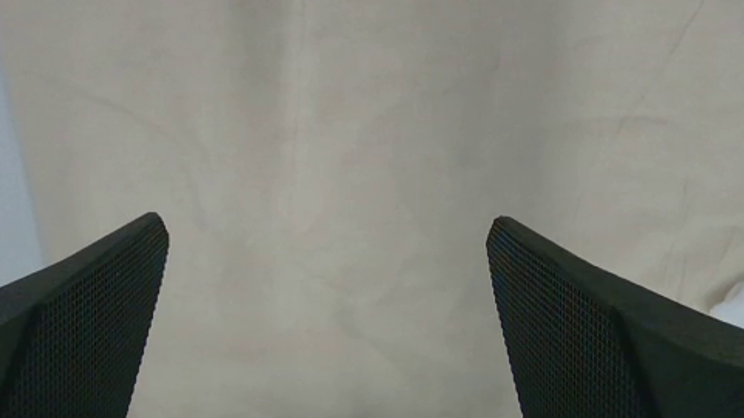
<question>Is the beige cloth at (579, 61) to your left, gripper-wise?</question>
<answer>No</answer>
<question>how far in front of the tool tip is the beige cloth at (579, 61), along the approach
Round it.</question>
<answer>14 cm</answer>
